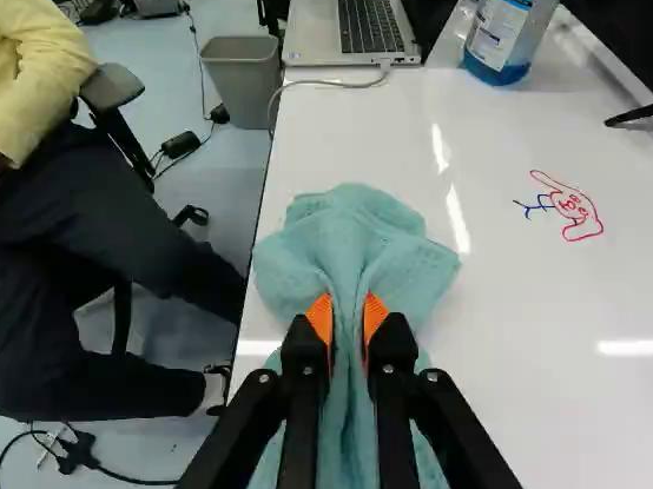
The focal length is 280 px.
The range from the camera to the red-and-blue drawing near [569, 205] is 0.281 m.
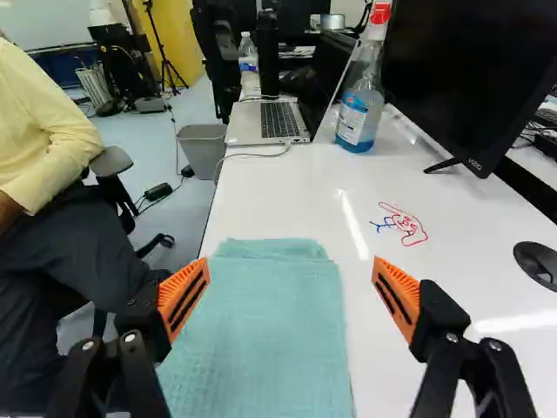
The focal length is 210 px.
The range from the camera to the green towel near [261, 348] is 0.210 m.
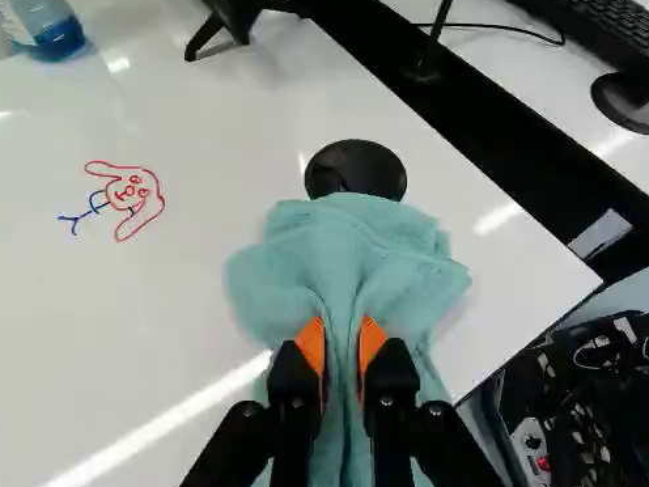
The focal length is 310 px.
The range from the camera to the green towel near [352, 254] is 0.198 m.
